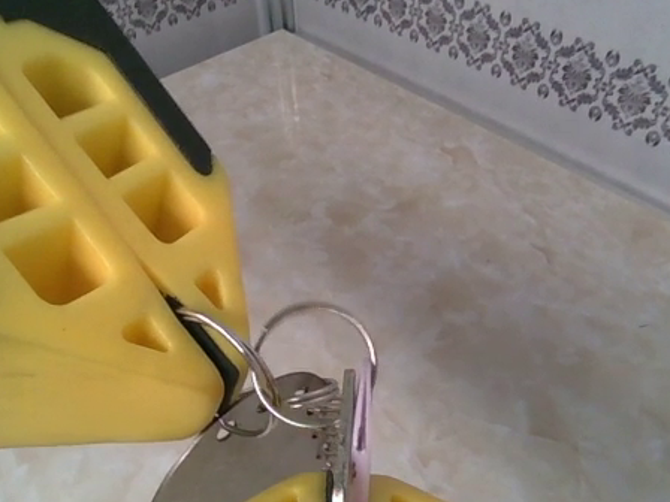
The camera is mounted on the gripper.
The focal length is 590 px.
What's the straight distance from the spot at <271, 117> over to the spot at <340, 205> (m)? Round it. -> 0.17 metres.
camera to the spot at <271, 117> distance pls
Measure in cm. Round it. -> 67 centimetres.
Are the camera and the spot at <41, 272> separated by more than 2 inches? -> Yes.
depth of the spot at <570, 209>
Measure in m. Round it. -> 0.54 metres.
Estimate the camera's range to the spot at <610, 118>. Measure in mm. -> 560 millimetres.
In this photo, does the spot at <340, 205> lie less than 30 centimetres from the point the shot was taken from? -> No.
